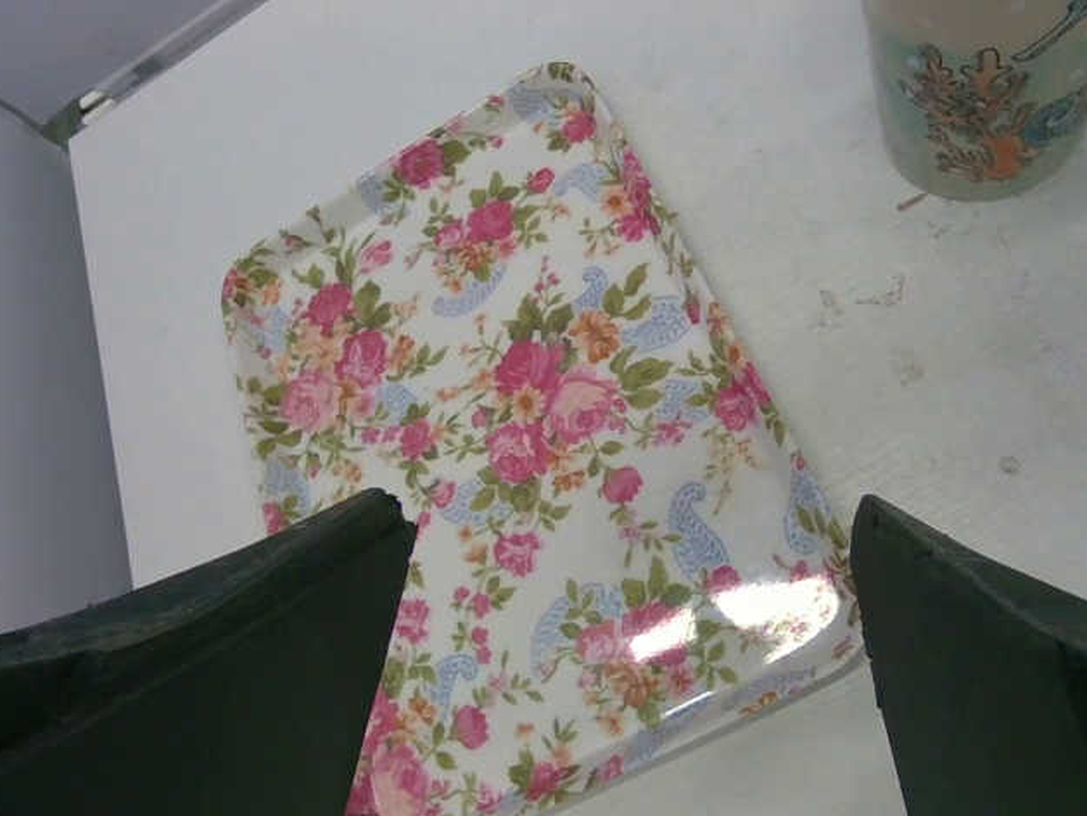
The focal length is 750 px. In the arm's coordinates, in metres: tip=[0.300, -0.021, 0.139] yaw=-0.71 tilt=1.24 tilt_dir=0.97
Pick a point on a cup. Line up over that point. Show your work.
Cup: at (994, 68)
Where the gripper would land: (743, 587)
Offset right in the image ≈ 0.094 m
Offset up in the image ≈ 0.140 m
Image right, in the arm's axes = (cos(yaw), sin(yaw)) = (cos(-0.71), sin(-0.71)) = (0.758, -0.652)
Image up, in the arm's axes = (-sin(yaw), cos(yaw)) = (0.652, 0.758)
Move = offset right * image right + offset up * image up = 0.094 * (0.758, -0.652) + 0.140 * (0.652, 0.758) = (0.163, 0.045) m
New position = tip + move = (0.300, -0.021) + (0.163, 0.045) = (0.463, 0.024) m
Distance to move = sqrt(0.163^2 + 0.045^2) = 0.169 m
Lined up to begin with (within 0.02 m)? 0.169 >= 0.02, so no
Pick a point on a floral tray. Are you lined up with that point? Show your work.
Floral tray: at (496, 367)
Where the gripper would land: (743, 587)
Offset right in the image ≈ -0.104 m
Offset up in the image ≈ 0.096 m
Image right, in the arm's axes = (cos(yaw), sin(yaw)) = (cos(-0.71), sin(-0.71)) = (0.758, -0.652)
Image up, in the arm's axes = (-sin(yaw), cos(yaw)) = (0.652, 0.758)
Move = offset right * image right + offset up * image up = -0.104 * (0.758, -0.652) + 0.096 * (0.652, 0.758) = (-0.016, 0.141) m
New position = tip + move = (0.300, -0.021) + (-0.016, 0.141) = (0.284, 0.120) m
Distance to move = sqrt((-0.016)^2 + 0.141^2) = 0.142 m
Lined up (within 0.02 m)? 0.142 >= 0.02, so no
